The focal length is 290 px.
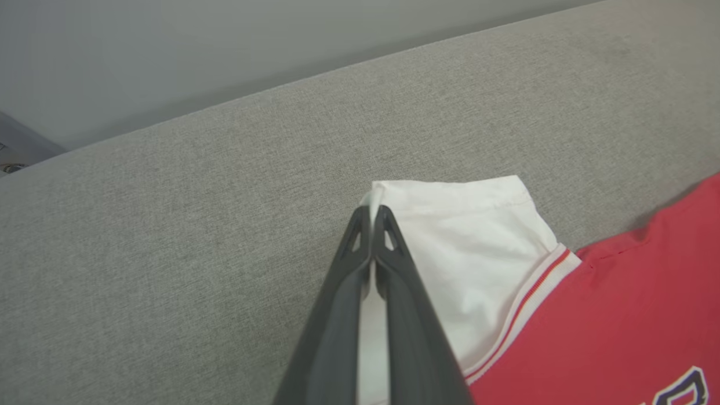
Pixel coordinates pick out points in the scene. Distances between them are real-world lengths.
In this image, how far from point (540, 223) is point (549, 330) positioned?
2.34 inches

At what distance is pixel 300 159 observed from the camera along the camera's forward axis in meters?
0.183

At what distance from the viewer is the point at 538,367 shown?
0.474 feet

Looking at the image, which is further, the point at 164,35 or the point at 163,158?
the point at 164,35

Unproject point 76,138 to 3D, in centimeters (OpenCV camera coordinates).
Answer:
(-40.8, -9.2, 38.8)

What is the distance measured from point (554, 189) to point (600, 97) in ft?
0.357

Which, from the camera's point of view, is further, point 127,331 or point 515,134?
point 515,134

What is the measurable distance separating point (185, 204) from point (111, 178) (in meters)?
0.057

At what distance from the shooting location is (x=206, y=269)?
0.155 m

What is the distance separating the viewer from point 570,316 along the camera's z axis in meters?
0.154

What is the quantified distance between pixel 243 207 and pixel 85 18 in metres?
0.294

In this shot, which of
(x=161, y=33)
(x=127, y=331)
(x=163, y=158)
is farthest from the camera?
(x=161, y=33)

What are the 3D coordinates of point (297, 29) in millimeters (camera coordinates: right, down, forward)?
(-82, -225, 358)

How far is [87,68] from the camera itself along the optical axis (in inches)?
12.15

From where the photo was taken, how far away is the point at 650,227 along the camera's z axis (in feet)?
0.556

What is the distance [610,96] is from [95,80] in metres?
0.540

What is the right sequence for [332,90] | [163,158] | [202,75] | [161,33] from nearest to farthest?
[163,158], [332,90], [161,33], [202,75]

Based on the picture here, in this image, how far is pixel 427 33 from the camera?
1.386ft

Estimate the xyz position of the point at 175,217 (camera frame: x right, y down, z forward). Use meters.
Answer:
(-0.108, 0.009, 0.165)

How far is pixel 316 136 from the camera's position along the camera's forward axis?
192mm

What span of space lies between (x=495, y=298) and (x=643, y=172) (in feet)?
0.522

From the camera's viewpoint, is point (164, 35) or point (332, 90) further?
point (164, 35)

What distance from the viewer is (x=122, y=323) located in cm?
14.4
